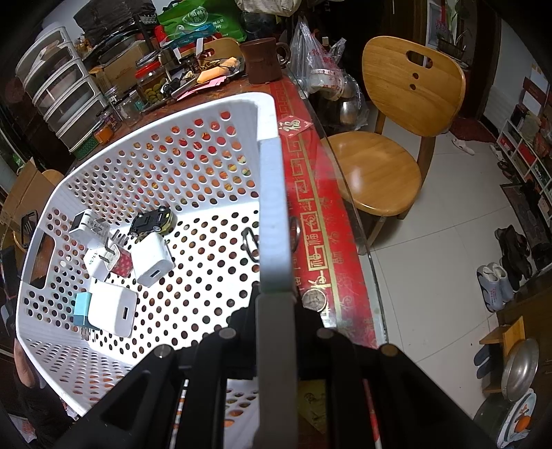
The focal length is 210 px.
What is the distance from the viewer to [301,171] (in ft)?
0.819

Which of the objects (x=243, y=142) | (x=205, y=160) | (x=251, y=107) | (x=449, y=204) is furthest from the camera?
(x=449, y=204)

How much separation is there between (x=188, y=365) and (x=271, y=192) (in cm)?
7.5

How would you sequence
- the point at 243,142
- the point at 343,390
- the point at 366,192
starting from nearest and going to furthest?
the point at 343,390
the point at 243,142
the point at 366,192

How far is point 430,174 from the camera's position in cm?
112.2

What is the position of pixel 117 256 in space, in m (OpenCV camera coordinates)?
(-0.191, 0.024, 0.210)

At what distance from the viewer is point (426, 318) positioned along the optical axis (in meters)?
0.757

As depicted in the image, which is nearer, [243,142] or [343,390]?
[343,390]

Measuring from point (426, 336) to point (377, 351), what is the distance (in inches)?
40.48

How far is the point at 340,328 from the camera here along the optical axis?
16.2cm

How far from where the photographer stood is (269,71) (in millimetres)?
396

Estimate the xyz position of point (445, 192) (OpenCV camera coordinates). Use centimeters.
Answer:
(114.8, -29.5, 104.2)

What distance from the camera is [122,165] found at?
0.566ft

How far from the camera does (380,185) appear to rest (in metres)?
0.651

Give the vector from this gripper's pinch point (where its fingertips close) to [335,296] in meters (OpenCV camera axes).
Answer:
(0.055, 0.016, 0.047)

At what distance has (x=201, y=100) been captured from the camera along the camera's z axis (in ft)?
1.444

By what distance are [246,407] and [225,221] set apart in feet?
0.584

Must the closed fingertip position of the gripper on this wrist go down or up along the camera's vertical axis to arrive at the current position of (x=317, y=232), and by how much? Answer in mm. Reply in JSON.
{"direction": "up", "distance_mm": 41}

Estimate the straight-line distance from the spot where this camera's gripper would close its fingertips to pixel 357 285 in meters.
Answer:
0.089

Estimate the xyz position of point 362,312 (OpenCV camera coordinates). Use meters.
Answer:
(0.078, 0.065, 0.165)

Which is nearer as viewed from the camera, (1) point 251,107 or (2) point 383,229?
(1) point 251,107

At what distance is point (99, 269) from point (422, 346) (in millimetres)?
1143

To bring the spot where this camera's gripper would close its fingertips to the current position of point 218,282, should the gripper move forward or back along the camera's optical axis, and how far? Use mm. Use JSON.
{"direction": "forward", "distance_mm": 61}

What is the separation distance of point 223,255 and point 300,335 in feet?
0.457

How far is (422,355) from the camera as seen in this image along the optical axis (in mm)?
681

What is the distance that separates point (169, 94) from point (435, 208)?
1.416m

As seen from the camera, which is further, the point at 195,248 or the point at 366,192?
the point at 366,192
